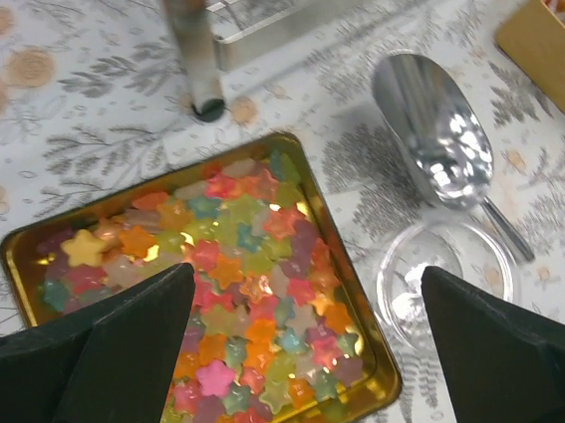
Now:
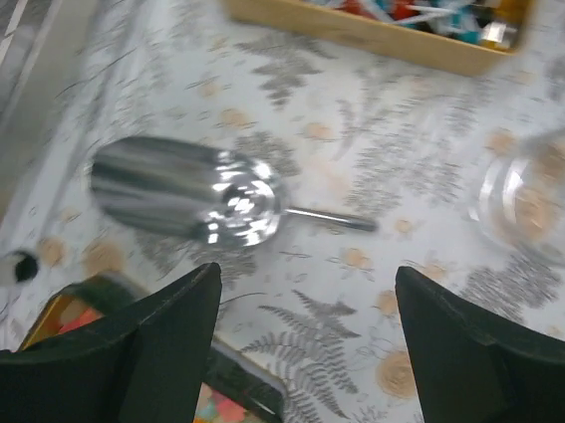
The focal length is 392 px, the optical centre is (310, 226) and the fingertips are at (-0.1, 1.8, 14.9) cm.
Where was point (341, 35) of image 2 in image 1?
out of view
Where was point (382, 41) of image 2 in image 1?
out of view
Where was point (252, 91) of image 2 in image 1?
[485, 100]
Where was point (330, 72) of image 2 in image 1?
[544, 124]
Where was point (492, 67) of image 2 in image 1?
out of view
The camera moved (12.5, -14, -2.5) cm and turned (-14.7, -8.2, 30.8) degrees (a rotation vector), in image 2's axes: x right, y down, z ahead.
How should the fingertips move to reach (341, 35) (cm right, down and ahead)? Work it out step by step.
Same point in image 1: out of view, so can't triangulate
Depth by eye: about 24.9 cm
Right of the camera: about 1.9 cm
Down from the camera: about -12.3 cm
Offset = (right, down, depth) - fingertips = (1.9, -12.3, 24.9) - (-0.1, 1.8, 14.9) = (2.0, -14.1, 10.0) cm
Between the fingers? no
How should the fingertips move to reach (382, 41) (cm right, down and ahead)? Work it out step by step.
Same point in image 1: out of view, so can't triangulate
Depth by eye: about 24.2 cm
Right of the camera = (x - centre x) * depth / focal length = (382 - 310) * 24.2 / 392 = 4.4 cm
Down from the camera = (y - centre y) * depth / focal length = (41 - 226) * 24.2 / 392 = -11.4 cm
Offset = (right, down, depth) - fingertips = (4.4, -11.4, 24.2) - (-0.1, 1.8, 14.9) = (4.5, -13.2, 9.3) cm
Between the fingers? no
